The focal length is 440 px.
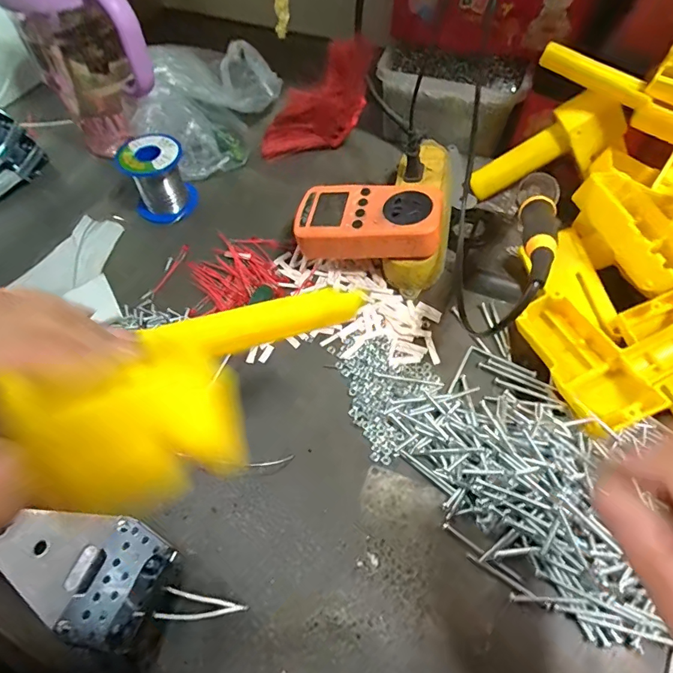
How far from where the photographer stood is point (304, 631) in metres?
0.274

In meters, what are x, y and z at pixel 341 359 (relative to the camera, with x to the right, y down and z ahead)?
(0.004, 0.020, 0.380)

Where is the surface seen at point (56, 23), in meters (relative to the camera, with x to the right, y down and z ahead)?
(-0.288, -0.322, 0.455)

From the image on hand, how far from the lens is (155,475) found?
0.338ft

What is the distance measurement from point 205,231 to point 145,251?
6.7 centimetres

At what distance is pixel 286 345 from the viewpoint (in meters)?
0.393

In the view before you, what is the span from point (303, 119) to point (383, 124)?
9.8 cm

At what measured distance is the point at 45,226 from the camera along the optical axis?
1.676 feet

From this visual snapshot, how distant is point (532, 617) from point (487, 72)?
1.788 ft

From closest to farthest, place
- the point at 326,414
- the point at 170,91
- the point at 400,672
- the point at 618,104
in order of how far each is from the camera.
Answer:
the point at 400,672, the point at 326,414, the point at 618,104, the point at 170,91

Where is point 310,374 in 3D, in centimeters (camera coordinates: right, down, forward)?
(-2.2, 3.2, 37.5)

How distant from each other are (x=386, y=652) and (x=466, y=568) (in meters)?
0.071

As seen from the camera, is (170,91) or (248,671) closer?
(248,671)

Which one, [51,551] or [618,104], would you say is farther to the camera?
[618,104]

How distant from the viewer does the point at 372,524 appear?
307mm

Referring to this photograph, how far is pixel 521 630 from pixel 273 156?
1.644 ft

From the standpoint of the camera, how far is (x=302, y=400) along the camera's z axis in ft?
1.184

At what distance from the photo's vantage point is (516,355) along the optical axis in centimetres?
37.5

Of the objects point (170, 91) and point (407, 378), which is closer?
point (407, 378)

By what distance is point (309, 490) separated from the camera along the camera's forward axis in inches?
12.74

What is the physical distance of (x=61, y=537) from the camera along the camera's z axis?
29.4 centimetres

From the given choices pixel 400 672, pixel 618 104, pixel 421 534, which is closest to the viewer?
pixel 400 672

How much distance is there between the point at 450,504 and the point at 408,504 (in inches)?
1.15
